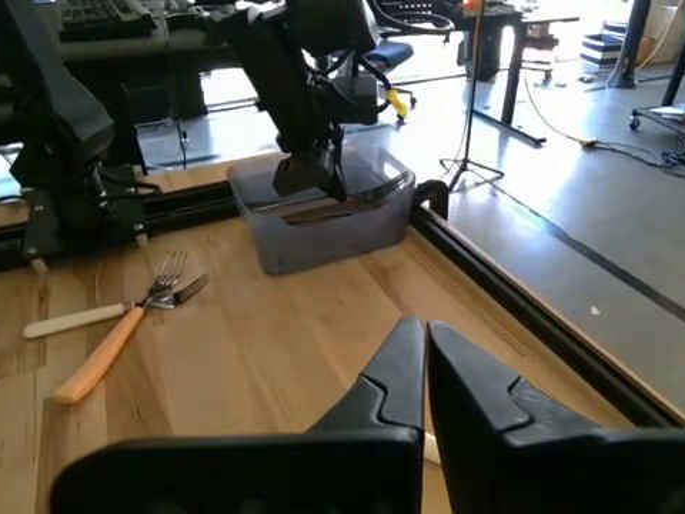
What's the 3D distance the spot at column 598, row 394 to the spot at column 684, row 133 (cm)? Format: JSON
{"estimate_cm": 326.2}
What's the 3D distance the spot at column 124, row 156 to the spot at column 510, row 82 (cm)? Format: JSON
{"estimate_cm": 285.3}
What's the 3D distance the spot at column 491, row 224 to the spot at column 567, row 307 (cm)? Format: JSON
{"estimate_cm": 63.3}
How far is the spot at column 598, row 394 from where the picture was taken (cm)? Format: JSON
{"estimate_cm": 36.6}
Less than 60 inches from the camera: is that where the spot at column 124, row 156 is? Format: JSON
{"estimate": true}
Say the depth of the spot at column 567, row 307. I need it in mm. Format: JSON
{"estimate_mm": 1686}
